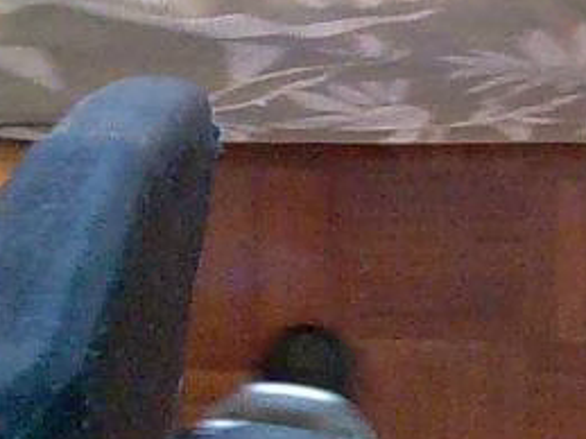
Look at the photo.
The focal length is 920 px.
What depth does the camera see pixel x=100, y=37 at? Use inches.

Approximately 14.0 inches.

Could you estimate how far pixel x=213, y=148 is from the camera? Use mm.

Approximately 101 millimetres.

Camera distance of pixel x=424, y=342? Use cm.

Somewhere near 70.8 centimetres.

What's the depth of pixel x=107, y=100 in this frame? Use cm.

Maybe 8.5 centimetres.

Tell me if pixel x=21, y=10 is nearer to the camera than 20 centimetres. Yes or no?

no

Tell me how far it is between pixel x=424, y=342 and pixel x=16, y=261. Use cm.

I get 66.0 centimetres.

